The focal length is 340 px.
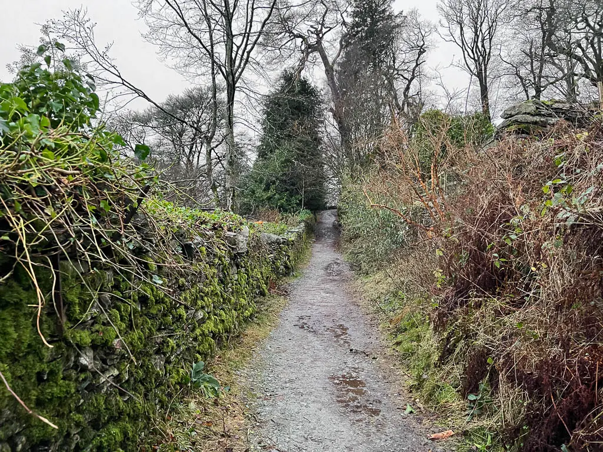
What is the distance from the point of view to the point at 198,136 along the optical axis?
15.2 metres

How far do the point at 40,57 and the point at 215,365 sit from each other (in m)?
3.71

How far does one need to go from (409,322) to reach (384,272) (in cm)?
263

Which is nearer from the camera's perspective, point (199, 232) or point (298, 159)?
point (199, 232)

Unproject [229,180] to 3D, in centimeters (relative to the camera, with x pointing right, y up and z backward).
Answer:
(-246, 157, -1168)

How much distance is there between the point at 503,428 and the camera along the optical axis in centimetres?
284

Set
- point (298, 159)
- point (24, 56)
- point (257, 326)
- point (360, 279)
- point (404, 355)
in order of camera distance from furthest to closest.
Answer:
point (298, 159)
point (360, 279)
point (257, 326)
point (404, 355)
point (24, 56)

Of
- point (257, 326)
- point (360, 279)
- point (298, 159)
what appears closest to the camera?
point (257, 326)

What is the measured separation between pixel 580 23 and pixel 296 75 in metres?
13.3

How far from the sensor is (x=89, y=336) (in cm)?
214

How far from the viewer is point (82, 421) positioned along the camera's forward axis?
2.01 m

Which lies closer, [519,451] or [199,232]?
[519,451]

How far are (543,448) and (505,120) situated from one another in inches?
281

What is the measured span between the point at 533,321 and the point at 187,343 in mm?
3434

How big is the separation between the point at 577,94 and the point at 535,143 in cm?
256

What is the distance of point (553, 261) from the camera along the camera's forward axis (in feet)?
9.24

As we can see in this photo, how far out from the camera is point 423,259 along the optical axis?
5570mm

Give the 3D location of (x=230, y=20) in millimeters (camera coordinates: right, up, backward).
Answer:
(-2345, 6803, -11250)

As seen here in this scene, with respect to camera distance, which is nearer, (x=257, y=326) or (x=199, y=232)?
(x=199, y=232)

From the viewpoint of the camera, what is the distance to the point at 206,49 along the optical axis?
10992 mm

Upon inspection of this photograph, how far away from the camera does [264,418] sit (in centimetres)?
379

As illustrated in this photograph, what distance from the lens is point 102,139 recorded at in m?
2.24

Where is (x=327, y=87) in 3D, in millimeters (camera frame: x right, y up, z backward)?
(1650, 8894, -21922)
